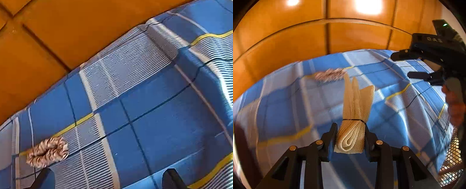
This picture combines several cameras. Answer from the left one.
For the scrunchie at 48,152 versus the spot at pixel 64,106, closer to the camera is the scrunchie at 48,152.
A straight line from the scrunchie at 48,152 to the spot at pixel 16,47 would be 0.217 m long.
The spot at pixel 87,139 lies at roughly 0.246 m from the camera.
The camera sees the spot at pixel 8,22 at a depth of 0.281 m.
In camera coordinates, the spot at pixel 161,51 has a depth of 0.275 m.
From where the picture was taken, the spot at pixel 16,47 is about 0.318 m away.
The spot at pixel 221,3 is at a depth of 0.280 m.
